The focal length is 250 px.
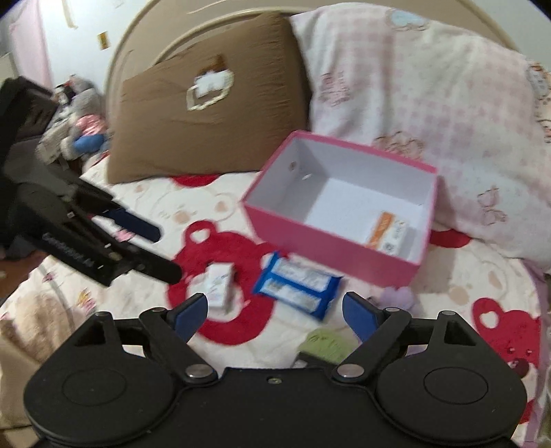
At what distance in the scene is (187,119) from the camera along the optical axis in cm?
55.0

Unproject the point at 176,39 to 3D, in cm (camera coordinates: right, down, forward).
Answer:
(-27.3, -56.4, 52.4)

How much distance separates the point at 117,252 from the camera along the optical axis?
0.445 feet

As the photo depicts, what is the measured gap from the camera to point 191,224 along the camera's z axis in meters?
0.534

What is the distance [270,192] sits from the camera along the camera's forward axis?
18.63 inches

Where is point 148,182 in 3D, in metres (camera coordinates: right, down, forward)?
(-0.350, -0.161, 0.651)

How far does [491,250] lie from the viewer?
0.367 m

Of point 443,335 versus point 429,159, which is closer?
point 443,335

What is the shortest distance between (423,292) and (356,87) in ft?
1.222

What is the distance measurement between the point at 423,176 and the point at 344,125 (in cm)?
17.8

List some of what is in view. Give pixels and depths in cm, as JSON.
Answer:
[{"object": "open pink box", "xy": [327, 234], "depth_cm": 34.0}, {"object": "small white box", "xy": [220, 284], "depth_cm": 42.0}, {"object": "orange-and-white packet", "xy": [389, 234], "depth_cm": 40.1}, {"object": "green yarn ball", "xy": [325, 344], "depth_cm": 28.9}, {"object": "blue wipes packet", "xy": [298, 284], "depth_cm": 40.0}, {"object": "purple plush", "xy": [399, 298], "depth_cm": 33.0}]

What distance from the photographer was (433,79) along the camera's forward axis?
0.305 metres

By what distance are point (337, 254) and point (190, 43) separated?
0.656 meters

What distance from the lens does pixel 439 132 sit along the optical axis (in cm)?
35.3

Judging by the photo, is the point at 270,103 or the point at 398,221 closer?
the point at 398,221

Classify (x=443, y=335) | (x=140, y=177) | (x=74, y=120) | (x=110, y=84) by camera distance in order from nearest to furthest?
(x=443, y=335) → (x=140, y=177) → (x=110, y=84) → (x=74, y=120)

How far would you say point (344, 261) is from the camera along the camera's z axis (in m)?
0.377

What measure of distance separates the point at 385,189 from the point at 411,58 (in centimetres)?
26.8
